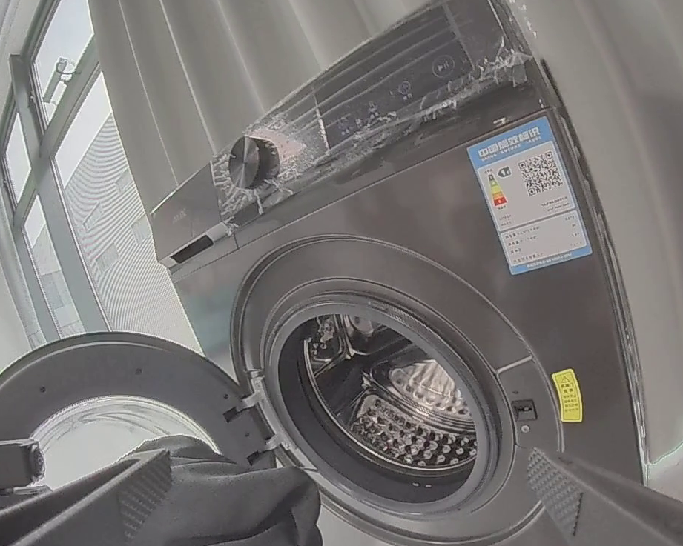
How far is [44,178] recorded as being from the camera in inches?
90.84

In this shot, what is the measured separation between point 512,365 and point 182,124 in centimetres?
109.6

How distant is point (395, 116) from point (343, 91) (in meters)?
0.06

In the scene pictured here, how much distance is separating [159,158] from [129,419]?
3.035ft

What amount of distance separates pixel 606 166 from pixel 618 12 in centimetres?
27.2

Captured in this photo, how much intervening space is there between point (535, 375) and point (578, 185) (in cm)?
16.9

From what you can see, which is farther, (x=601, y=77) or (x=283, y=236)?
(x=601, y=77)

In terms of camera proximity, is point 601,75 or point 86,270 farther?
point 86,270

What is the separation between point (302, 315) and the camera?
45.8 centimetres

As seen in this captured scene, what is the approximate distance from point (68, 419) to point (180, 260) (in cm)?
27.9

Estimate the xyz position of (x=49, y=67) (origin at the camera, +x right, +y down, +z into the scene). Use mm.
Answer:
(-1974, -1362, 2009)

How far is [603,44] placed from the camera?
53.4cm

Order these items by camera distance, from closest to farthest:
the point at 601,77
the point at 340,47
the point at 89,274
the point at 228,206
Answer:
the point at 228,206 < the point at 601,77 < the point at 340,47 < the point at 89,274

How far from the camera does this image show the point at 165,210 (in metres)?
0.56

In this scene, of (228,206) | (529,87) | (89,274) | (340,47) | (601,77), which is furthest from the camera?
(89,274)

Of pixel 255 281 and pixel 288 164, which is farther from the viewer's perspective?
pixel 255 281

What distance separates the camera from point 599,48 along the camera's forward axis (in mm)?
538

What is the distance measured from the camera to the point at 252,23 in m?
0.86

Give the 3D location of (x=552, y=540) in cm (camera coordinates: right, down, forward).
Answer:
(23.4, 30.2, 34.5)

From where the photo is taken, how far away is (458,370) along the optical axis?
0.36 m

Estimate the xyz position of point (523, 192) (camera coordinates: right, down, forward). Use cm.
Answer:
(13.9, -6.1, 27.3)

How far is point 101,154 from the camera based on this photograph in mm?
1943

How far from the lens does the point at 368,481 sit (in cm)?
52.6
